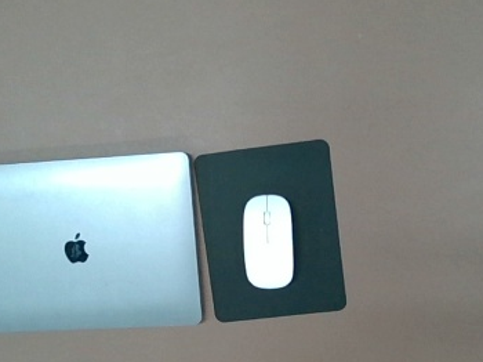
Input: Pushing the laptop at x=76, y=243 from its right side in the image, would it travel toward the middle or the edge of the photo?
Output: the edge
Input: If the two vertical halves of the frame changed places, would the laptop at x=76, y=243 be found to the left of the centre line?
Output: no
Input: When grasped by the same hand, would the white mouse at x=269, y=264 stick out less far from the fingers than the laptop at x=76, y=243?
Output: yes
